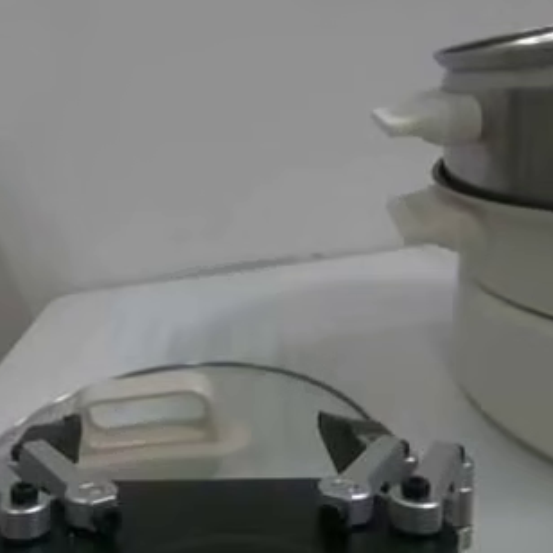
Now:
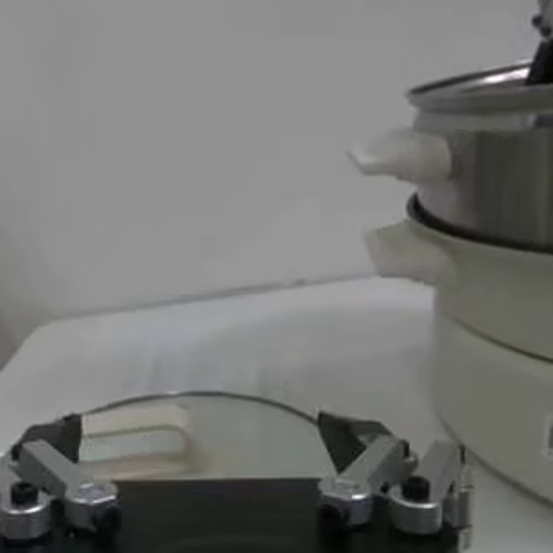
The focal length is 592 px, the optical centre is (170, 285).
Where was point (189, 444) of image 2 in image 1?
[209, 412]
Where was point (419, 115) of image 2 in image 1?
[447, 75]
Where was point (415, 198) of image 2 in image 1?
[441, 163]
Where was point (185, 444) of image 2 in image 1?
[205, 411]
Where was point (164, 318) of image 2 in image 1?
[180, 290]
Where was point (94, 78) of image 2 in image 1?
[110, 45]
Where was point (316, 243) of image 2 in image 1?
[335, 215]
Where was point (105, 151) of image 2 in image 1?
[121, 121]
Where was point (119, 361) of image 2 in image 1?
[135, 332]
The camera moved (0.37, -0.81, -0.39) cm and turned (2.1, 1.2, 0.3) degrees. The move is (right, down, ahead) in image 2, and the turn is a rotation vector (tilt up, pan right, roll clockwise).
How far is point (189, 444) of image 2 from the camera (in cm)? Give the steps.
In image 1: (209, 412)
Lens distortion: small
Without the rotation = (209, 412) rotated by (-2.1, -1.2, -0.3) degrees = (198, 435)
Disparity in x = 198 - 189 = 9 px, too small to triangulate
Depth by eye ≈ 34.0 cm
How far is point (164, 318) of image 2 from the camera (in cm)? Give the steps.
In image 1: (180, 290)
Lens distortion: small
Without the rotation = (180, 290) rotated by (-2.1, -1.2, -0.3) degrees = (168, 312)
Disparity in y = 312 - 318 = -6 px, too small to triangulate
Depth by eye ≈ 68.9 cm
